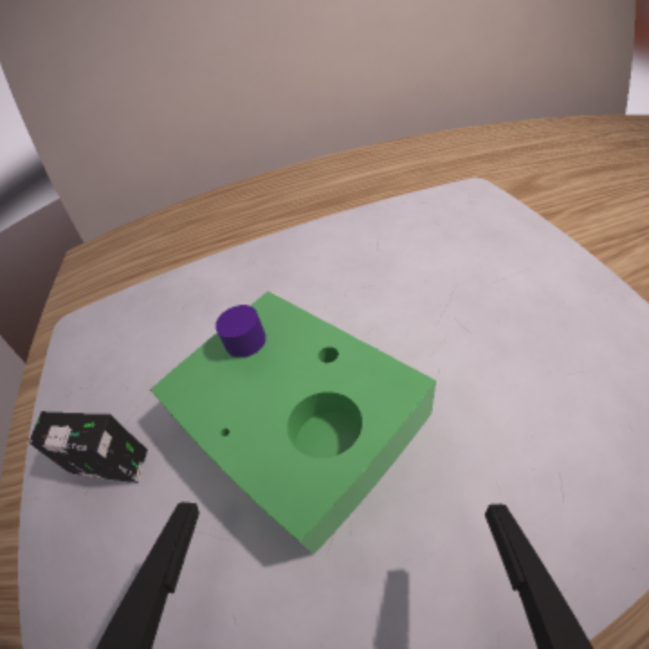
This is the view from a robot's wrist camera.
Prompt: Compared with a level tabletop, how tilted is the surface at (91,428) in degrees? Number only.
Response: 0

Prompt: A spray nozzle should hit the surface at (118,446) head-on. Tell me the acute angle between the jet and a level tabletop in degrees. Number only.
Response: 0

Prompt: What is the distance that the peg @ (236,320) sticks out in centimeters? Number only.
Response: 2

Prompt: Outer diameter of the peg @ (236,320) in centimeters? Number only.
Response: 3

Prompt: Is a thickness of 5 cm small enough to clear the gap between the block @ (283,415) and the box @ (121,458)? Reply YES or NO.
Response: NO

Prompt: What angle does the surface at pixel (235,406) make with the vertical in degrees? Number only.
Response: 90

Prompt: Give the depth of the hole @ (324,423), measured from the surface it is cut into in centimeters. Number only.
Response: 2

